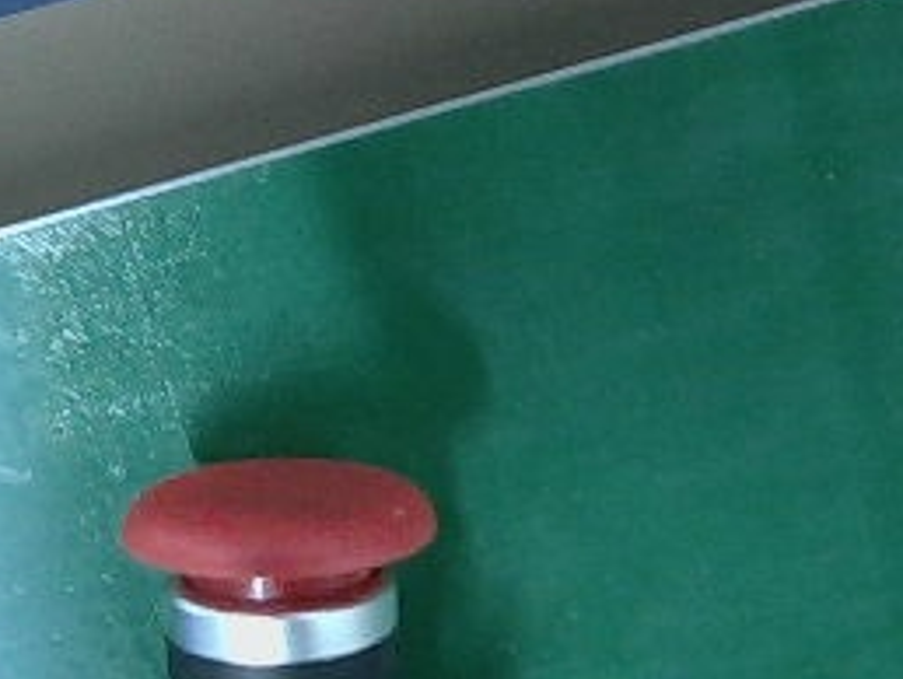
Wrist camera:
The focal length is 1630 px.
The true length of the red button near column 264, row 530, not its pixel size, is 4 cm.
